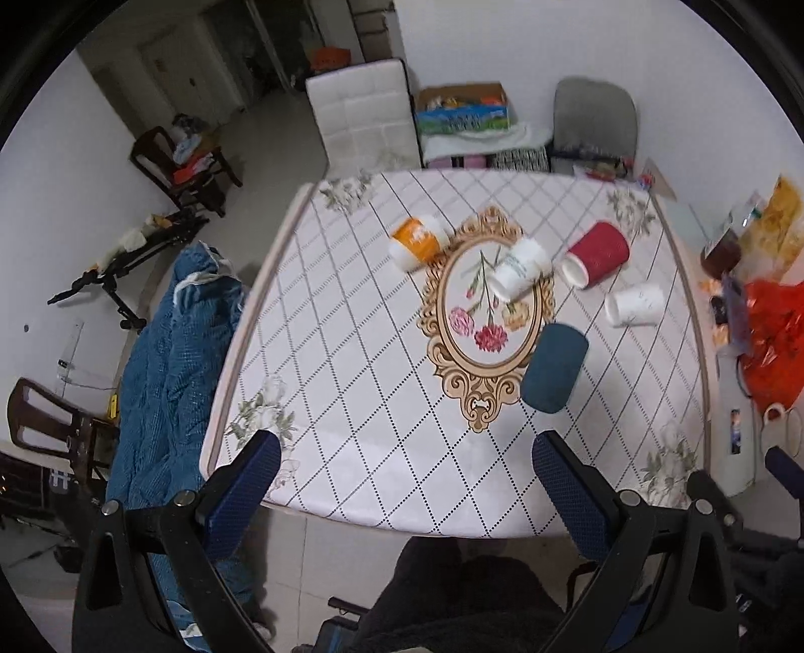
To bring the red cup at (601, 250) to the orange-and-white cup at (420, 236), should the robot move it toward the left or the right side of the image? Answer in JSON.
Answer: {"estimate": "left"}
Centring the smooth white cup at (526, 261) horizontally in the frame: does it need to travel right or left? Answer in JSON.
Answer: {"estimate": "left"}
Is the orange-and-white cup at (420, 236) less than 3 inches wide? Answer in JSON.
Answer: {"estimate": false}
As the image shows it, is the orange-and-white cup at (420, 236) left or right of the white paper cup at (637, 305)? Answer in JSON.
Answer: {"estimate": "left"}
